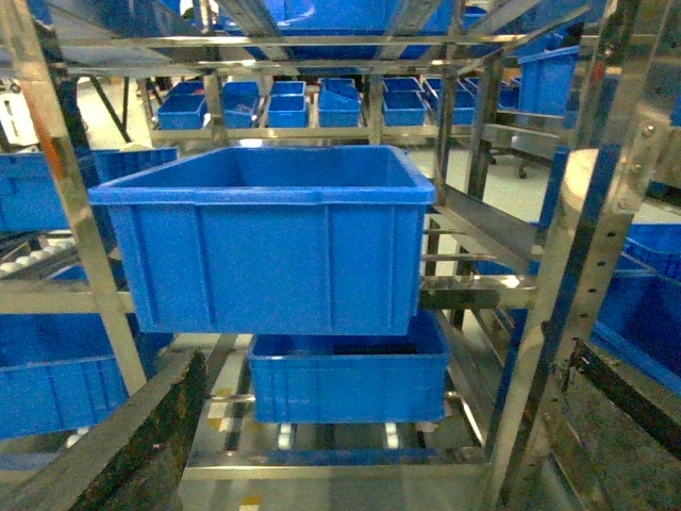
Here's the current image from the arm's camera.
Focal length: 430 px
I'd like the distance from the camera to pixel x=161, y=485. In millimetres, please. 86 mm
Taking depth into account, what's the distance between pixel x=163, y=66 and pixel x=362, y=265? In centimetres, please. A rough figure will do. 81 cm
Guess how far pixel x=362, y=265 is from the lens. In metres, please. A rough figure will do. 0.46 m
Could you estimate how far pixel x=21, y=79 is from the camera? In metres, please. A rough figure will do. 0.50 m
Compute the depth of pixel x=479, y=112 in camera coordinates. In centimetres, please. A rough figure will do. 115 cm
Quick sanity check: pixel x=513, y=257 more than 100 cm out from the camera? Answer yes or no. no
